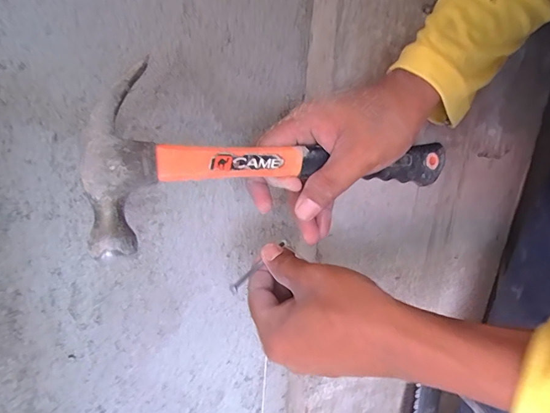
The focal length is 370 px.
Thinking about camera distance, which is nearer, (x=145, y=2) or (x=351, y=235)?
(x=145, y=2)

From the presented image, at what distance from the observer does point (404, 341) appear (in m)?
0.207

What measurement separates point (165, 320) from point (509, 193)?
0.457 meters

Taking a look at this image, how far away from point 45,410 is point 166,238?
225 mm

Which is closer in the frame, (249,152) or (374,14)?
(249,152)

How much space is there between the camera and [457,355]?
19.4cm

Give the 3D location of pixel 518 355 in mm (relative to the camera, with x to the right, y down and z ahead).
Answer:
(124, 76, 184)

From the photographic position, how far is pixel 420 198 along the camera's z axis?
417 millimetres

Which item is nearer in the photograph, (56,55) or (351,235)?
(56,55)

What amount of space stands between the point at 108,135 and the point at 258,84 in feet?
0.584

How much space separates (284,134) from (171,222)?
0.165 metres

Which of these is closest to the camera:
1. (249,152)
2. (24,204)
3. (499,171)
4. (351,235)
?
(249,152)

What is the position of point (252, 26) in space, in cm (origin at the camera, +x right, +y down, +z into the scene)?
(-2.0, -16.3, 33.3)

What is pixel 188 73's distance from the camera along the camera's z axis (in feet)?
1.066

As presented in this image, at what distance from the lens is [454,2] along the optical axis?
27.5cm

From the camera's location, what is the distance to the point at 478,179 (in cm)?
44.2

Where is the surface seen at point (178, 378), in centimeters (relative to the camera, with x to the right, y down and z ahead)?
(-11.4, 20.4, 43.9)

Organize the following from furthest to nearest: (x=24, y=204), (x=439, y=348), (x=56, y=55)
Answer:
(x=24, y=204) → (x=56, y=55) → (x=439, y=348)

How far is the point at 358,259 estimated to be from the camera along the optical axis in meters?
0.412

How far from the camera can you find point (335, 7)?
306mm

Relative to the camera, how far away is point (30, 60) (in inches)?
11.02

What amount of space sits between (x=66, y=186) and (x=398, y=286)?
1.239 ft

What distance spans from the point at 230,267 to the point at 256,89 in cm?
19.3
